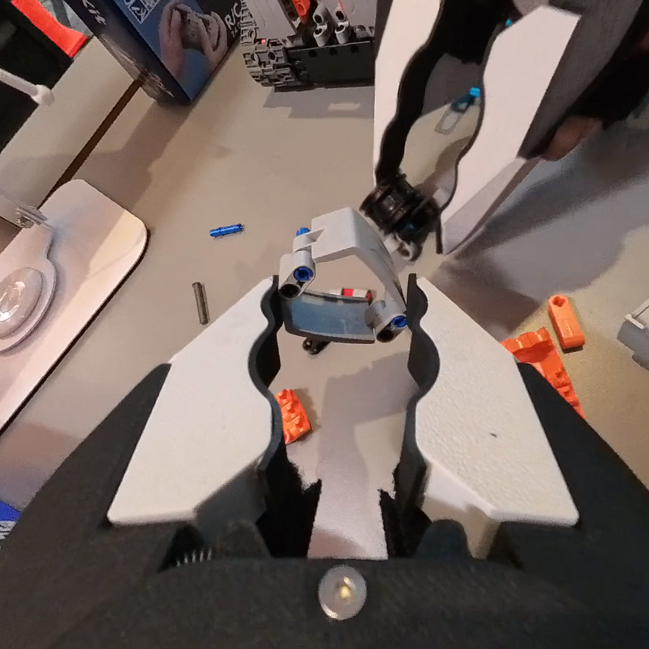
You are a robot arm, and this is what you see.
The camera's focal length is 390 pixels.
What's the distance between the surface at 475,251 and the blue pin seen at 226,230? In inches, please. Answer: 6.5 in
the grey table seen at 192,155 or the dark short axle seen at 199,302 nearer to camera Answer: the dark short axle
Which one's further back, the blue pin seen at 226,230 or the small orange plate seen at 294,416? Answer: the blue pin
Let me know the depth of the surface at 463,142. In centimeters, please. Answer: 22.5 cm
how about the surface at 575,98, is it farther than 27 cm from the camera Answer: nope
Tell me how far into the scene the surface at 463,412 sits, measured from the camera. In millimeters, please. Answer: 78 mm
